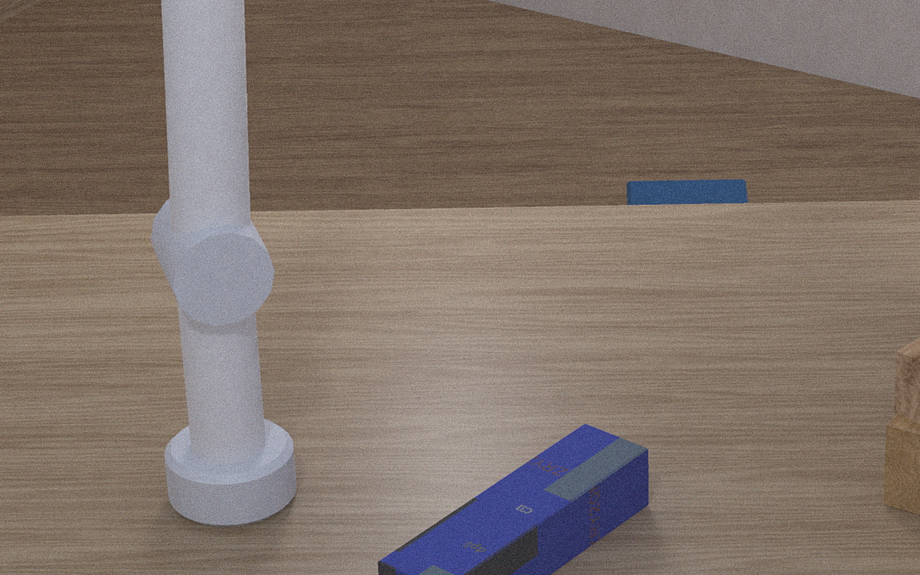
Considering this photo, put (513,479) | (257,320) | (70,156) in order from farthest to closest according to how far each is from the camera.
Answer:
(70,156)
(257,320)
(513,479)

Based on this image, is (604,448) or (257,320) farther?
(257,320)

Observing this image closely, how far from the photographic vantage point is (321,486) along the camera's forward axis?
5.580 feet

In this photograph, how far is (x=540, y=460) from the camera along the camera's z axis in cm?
164.3

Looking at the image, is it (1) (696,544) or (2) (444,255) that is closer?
(1) (696,544)

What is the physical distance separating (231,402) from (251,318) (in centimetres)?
5.0

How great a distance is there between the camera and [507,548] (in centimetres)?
157.0

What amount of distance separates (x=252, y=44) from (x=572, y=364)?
9.327ft

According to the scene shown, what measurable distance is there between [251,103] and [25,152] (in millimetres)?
352

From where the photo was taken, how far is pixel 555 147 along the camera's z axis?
422.9cm

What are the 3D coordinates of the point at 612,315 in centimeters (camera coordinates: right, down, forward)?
(9.7, 1.8, 186.6)

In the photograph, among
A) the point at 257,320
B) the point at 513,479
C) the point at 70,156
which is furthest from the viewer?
the point at 70,156

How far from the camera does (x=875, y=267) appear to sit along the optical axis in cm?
191.0

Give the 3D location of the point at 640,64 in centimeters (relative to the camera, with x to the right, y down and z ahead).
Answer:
(27.4, -34.0, 447.4)

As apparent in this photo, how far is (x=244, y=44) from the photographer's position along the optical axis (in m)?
1.56

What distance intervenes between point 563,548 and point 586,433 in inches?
3.25

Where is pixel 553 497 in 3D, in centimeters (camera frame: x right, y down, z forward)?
(5.1, 11.5, 160.9)

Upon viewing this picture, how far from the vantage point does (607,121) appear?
14.110 ft

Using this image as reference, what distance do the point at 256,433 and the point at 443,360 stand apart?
0.20 meters

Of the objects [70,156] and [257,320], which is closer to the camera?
[257,320]

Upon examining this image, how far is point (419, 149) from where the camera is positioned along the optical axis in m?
4.24

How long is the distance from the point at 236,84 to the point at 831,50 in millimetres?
2912

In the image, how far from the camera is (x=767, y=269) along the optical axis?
1.91 meters
